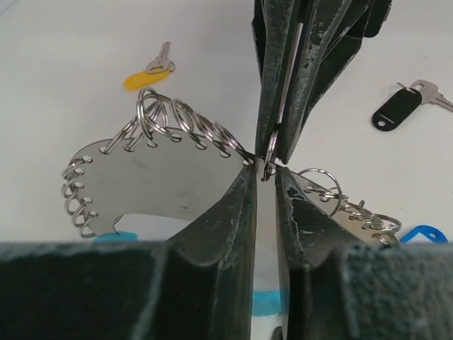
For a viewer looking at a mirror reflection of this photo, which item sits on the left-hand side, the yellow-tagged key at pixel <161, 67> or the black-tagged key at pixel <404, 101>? the black-tagged key
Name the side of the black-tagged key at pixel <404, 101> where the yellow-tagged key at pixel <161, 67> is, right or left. left
